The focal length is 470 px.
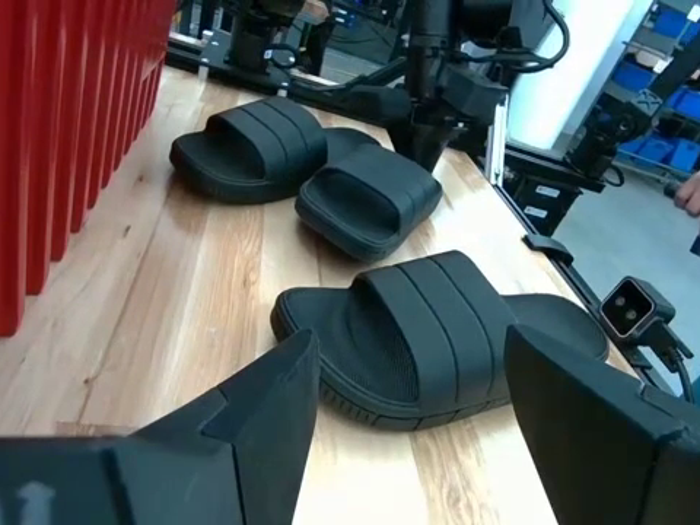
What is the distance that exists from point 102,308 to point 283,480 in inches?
9.30

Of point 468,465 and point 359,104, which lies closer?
point 468,465

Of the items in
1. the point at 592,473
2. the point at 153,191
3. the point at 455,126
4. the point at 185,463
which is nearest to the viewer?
the point at 185,463

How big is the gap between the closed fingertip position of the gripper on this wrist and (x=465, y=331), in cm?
17.3

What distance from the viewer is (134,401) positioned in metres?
0.233

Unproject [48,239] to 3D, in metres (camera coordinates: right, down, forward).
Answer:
(-0.157, -0.012, 0.253)

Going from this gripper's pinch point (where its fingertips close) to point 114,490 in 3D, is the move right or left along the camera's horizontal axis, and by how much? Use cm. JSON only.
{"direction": "left", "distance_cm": 3.4}

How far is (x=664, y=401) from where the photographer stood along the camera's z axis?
0.216ft

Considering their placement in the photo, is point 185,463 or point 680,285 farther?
point 680,285

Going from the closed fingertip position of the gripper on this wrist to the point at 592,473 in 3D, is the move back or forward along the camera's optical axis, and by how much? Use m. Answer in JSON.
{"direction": "back", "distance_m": 0.039}

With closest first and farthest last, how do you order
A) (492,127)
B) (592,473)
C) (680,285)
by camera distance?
1. (592,473)
2. (492,127)
3. (680,285)

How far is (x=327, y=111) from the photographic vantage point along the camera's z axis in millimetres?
716

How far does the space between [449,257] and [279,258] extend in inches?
5.25

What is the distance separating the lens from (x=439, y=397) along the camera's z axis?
0.260 meters

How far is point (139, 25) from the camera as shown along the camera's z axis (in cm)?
33.5

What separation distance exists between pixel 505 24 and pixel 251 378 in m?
0.464

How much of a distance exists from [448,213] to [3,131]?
448mm

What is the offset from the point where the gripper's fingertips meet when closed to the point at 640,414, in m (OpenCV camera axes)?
(0.024, 0.001, -0.047)

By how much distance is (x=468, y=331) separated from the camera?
0.272m

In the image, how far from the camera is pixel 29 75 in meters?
0.172

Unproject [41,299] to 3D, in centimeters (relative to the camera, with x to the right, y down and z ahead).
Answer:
(-16.8, 2.0, 26.5)

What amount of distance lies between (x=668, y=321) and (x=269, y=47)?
0.590 meters

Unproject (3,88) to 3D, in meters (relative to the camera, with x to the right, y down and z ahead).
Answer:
(-0.115, -0.058, 0.162)

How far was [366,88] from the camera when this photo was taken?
0.720 meters

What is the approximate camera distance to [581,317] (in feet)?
1.218

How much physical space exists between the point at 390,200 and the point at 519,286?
0.173m

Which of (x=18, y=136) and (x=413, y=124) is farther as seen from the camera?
(x=413, y=124)
